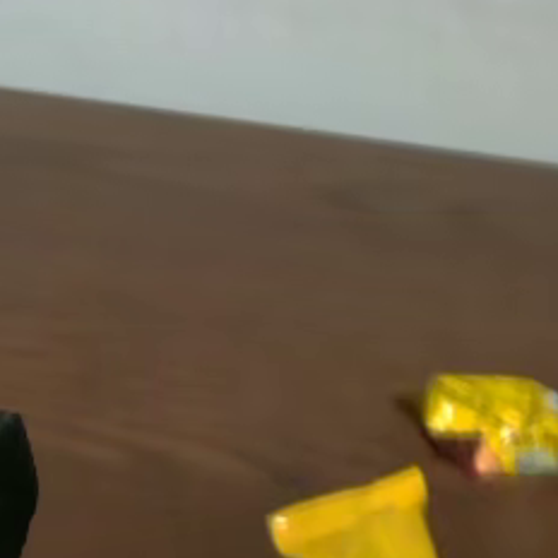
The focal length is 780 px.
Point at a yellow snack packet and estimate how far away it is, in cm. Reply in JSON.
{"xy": [532, 434], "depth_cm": 35.0}
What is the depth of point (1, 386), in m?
0.359
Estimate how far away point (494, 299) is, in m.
0.471
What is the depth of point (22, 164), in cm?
53.8
